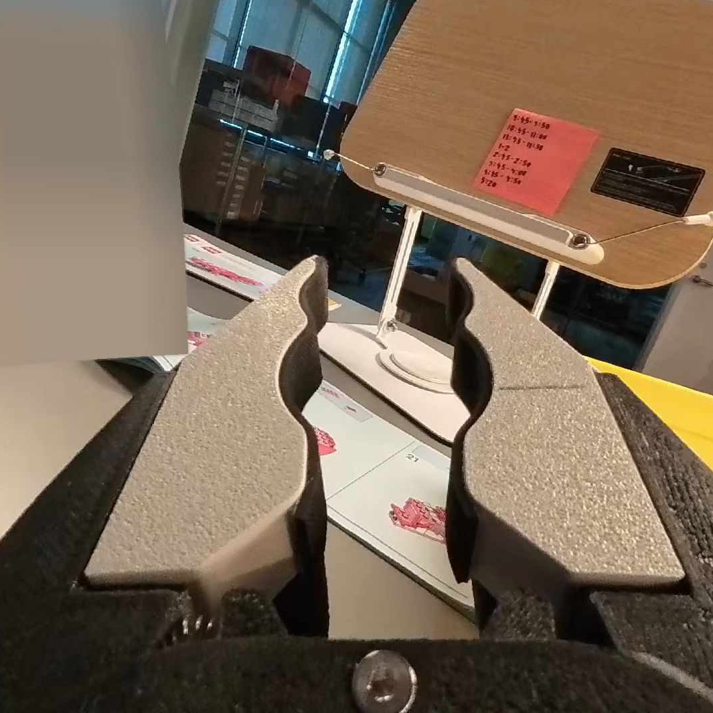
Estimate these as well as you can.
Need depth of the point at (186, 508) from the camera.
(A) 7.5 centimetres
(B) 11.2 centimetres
A
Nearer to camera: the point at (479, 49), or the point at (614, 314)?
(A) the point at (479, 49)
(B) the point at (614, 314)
A
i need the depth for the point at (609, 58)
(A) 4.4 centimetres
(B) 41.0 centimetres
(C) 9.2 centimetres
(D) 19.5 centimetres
B
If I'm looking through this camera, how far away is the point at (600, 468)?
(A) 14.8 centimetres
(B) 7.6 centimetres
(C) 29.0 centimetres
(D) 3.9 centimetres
B
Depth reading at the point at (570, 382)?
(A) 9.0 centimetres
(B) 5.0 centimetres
A
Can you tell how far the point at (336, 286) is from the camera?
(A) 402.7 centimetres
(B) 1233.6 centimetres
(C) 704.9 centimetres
A
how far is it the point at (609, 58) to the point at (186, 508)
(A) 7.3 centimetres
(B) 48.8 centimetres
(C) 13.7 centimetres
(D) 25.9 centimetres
B
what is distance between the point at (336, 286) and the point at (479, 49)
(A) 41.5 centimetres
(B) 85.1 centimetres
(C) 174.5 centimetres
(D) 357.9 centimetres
D
